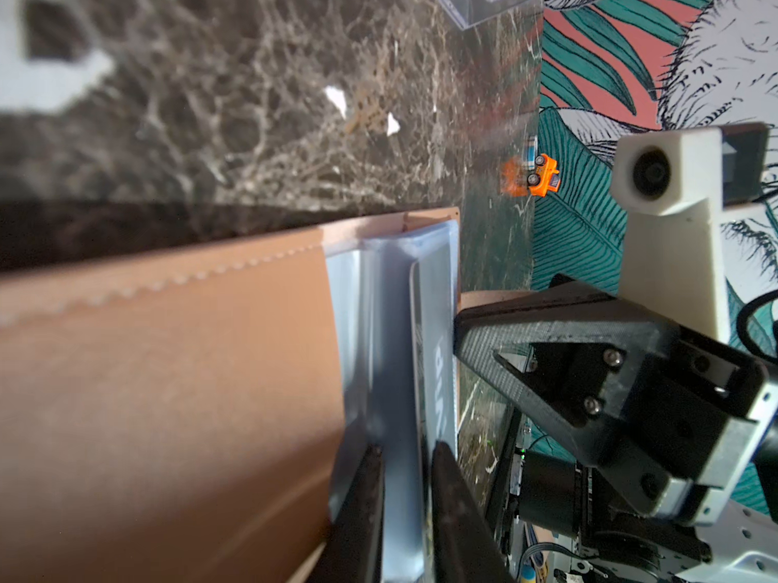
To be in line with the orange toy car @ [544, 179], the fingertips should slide 166 millimetres right.
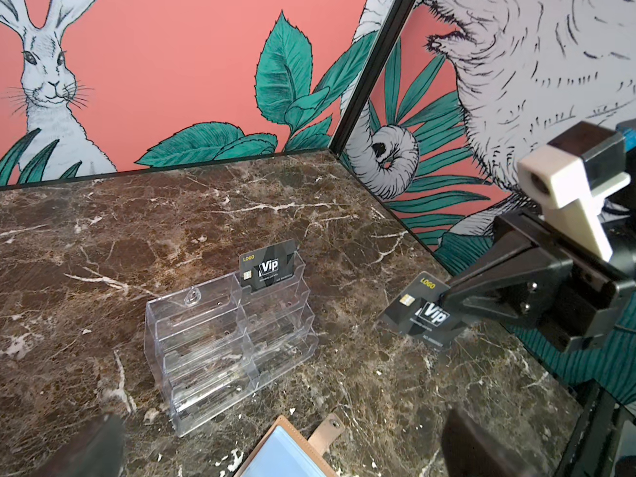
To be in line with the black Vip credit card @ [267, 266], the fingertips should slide 17 millimetres left.
